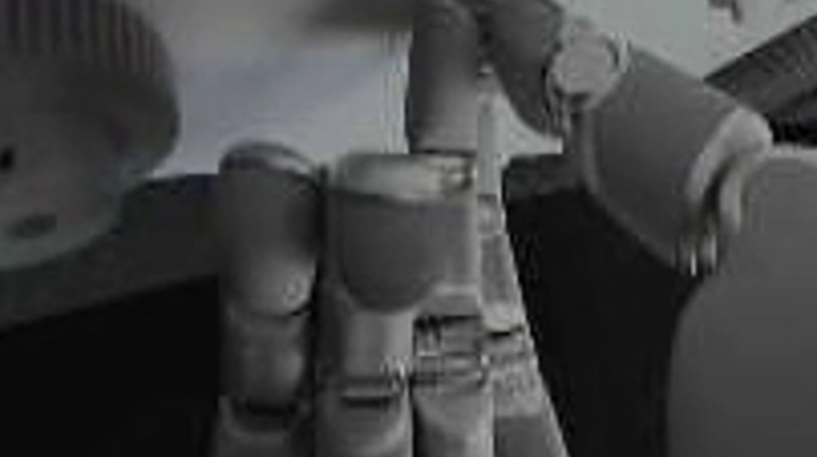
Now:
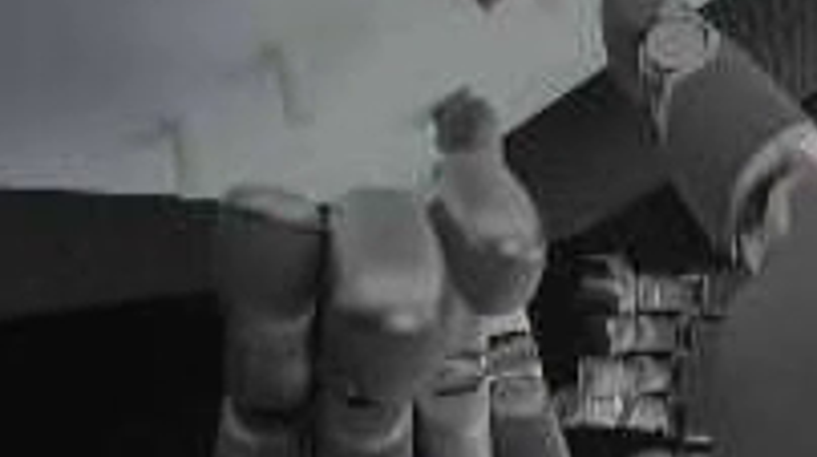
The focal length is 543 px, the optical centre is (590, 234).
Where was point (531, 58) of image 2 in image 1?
[710, 44]
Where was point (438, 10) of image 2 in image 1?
[672, 22]
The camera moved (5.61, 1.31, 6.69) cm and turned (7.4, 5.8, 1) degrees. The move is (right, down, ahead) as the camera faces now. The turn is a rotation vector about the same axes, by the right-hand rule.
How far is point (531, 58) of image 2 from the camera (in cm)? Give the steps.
In image 1: (710, 44)
Lens distortion: too large to triangulate
Depth by eye ≈ 21.3 cm
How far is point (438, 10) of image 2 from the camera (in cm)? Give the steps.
In image 1: (672, 22)
Lens distortion: too large to triangulate
Depth by eye ≈ 15.6 cm
